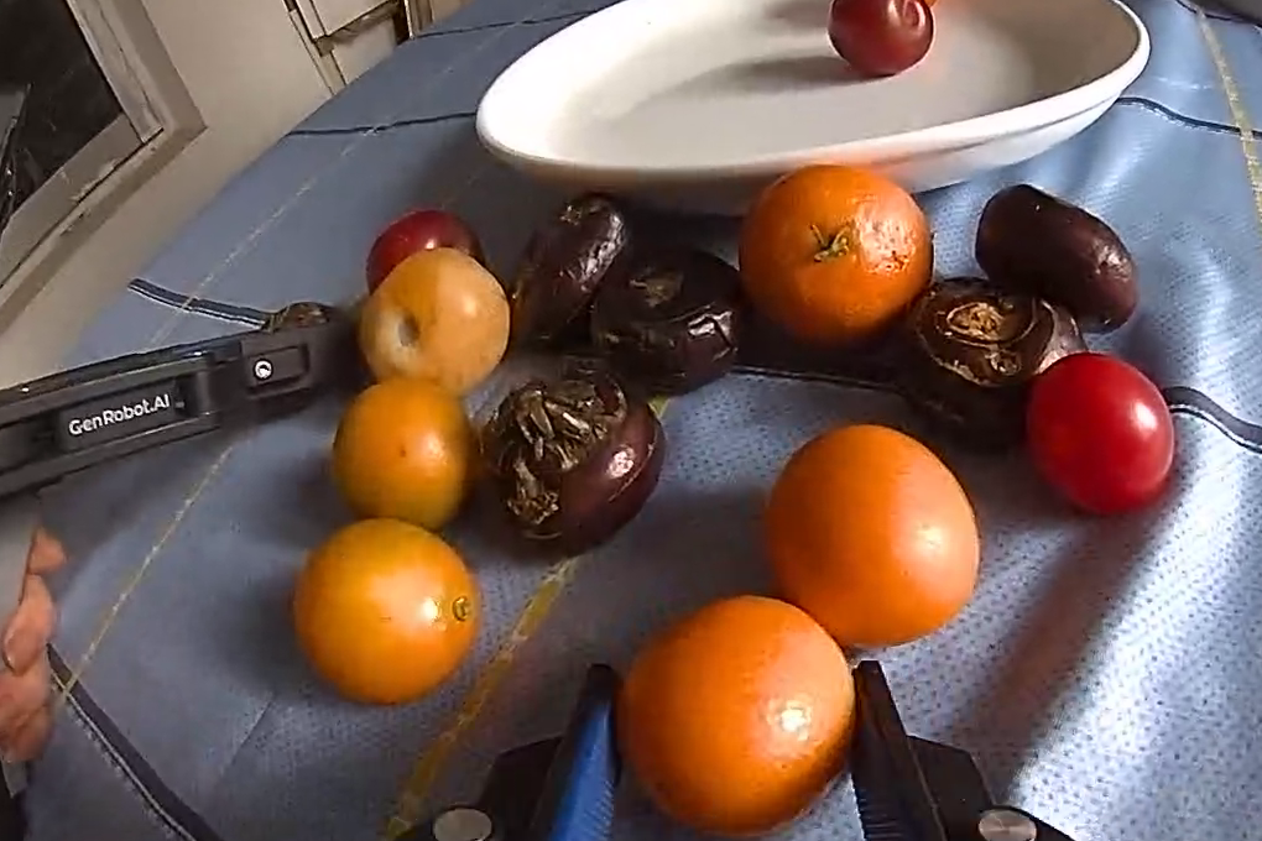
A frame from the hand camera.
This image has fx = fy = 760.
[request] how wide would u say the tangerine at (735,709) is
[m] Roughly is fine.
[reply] Somewhere near 0.04 metres.
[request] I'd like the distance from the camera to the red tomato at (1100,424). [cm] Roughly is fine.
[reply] I'd estimate 13 centimetres.
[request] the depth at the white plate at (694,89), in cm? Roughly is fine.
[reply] It's roughly 30 centimetres from the lens.
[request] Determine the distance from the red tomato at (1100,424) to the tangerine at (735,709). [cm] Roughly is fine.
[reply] approx 8 centimetres
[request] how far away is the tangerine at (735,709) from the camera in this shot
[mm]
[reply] I'd estimate 103 millimetres.
